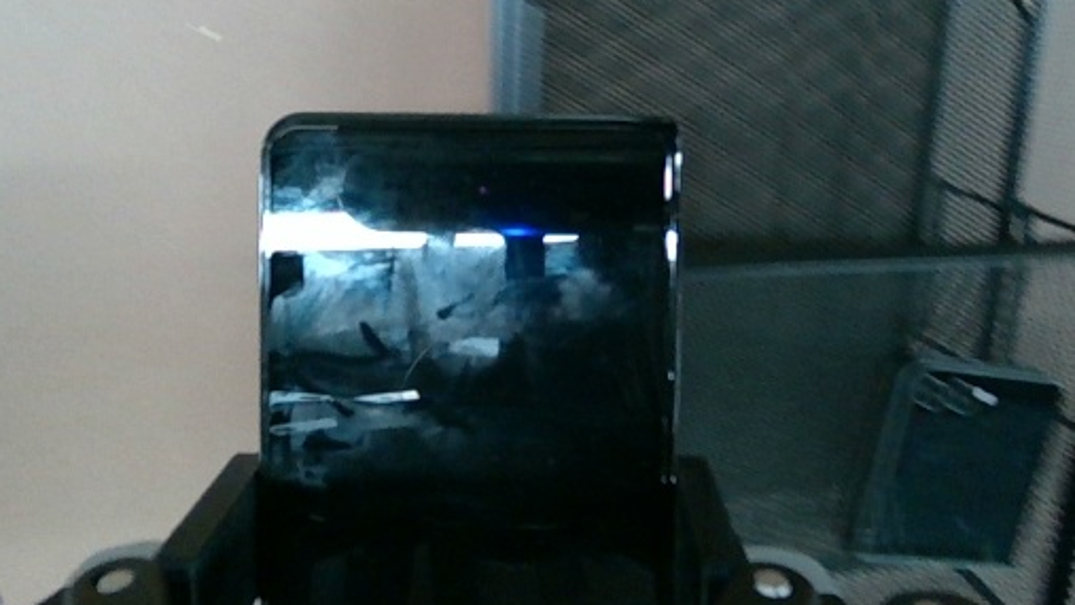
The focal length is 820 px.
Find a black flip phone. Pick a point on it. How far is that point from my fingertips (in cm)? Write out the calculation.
Where the fingertips would meet: pixel (474, 491), depth ≈ 16.4 cm
Black flip phone: pixel (469, 268), depth ≈ 13.9 cm
Forward = object depth − fingertip depth = 13.9 − 16.4 = -2.5 cm
Right of the fingertips ≈ 0.1 cm
Down from the fingertips ≈ -4.7 cm
Distance = √(forward² + right² + down²) = √((-2.5)² + 0.1² + (-4.7)²) = 5.3 cm
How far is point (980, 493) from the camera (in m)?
0.322
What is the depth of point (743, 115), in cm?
41.9
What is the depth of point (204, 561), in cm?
12.2
